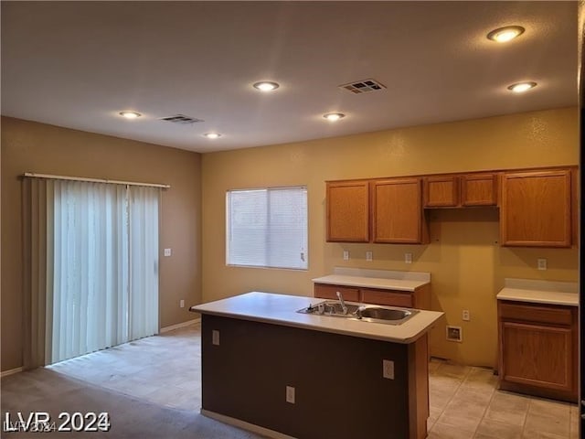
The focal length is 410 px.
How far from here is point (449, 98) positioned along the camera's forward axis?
3.56 meters

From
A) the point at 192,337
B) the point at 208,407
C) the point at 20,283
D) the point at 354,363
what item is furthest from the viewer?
the point at 192,337

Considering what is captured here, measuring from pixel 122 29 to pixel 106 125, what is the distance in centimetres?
255

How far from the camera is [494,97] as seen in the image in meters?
3.55

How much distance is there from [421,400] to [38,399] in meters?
3.18

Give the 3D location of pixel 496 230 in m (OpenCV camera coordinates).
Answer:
(2.09, 0.11, 4.23)

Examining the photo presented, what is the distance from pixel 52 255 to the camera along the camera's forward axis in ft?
14.5

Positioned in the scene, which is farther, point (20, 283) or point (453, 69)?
point (20, 283)

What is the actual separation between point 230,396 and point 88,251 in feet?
8.73

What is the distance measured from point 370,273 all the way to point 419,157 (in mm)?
1453

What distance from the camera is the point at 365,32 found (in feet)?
7.56

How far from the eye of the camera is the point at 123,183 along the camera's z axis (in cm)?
515

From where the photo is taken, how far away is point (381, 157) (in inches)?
191

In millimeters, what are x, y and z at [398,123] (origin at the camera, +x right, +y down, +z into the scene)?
(1162, -1042, 4508)

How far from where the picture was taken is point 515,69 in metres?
2.88

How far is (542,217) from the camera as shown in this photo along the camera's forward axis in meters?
3.77

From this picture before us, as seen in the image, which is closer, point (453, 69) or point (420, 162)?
point (453, 69)

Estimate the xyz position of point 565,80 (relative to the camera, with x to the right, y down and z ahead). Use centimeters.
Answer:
(207, -105, 313)

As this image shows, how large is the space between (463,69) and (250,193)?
3.71m

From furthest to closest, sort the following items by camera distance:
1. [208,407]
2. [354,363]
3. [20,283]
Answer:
[20,283]
[208,407]
[354,363]

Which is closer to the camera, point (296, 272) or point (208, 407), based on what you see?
point (208, 407)

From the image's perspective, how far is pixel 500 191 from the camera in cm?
399

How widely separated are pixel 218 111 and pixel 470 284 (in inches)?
124
